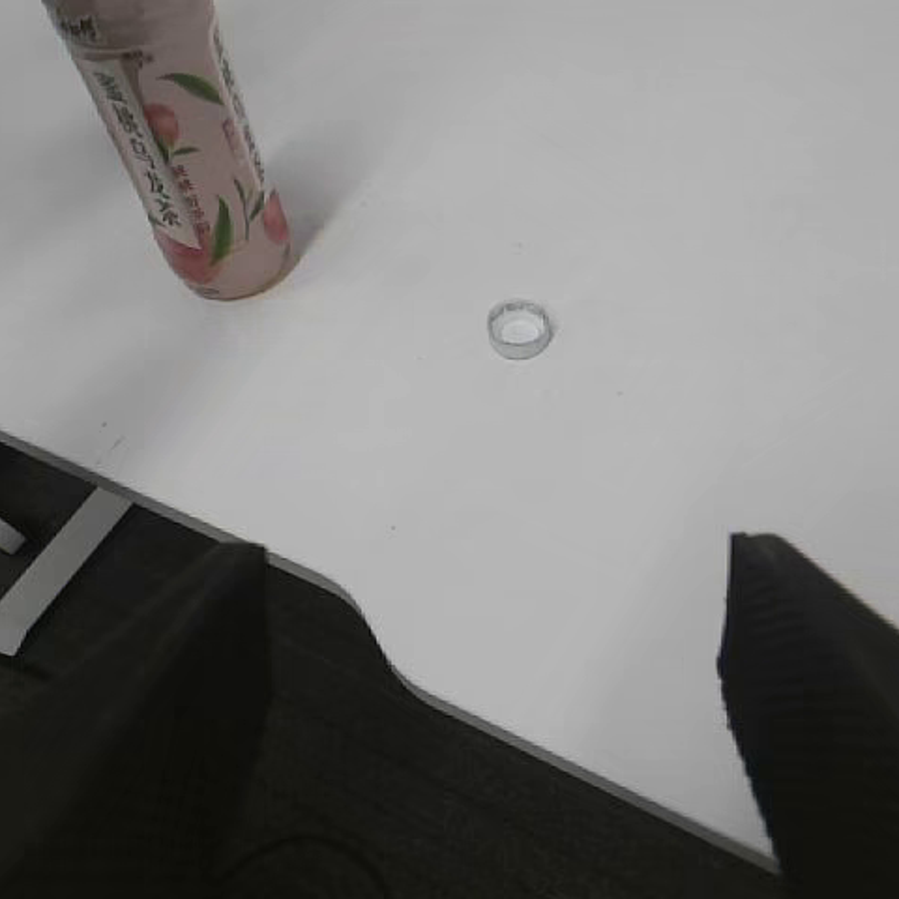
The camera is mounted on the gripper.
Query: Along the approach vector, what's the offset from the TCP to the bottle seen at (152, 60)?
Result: 27.7 centimetres
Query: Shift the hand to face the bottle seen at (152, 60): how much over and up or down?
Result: left: 12.5 centimetres; up: 5.0 centimetres
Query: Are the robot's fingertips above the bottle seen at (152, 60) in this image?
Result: no
